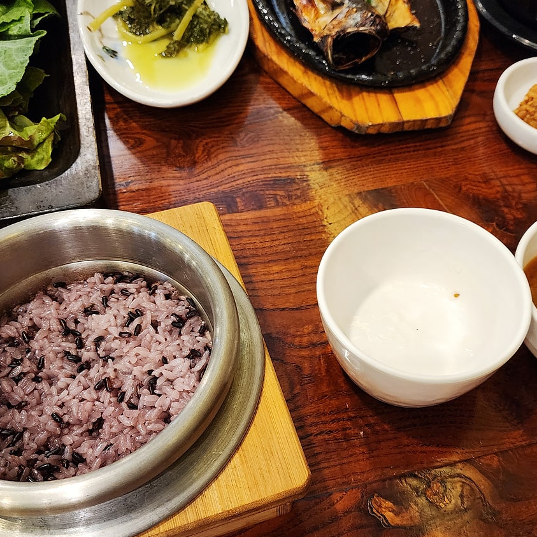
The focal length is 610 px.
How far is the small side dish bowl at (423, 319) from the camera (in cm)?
34.1
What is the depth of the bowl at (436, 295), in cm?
34.1
